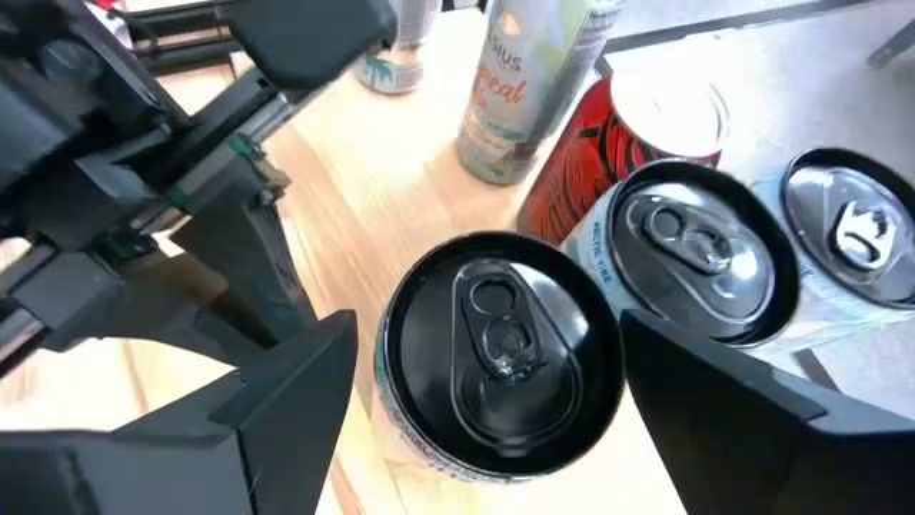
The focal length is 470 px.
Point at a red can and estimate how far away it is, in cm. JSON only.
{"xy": [651, 123], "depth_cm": 18.3}
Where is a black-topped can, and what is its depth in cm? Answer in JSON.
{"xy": [501, 351], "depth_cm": 10.1}
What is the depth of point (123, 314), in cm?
12.8
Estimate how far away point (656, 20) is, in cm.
199.7
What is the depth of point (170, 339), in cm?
13.8
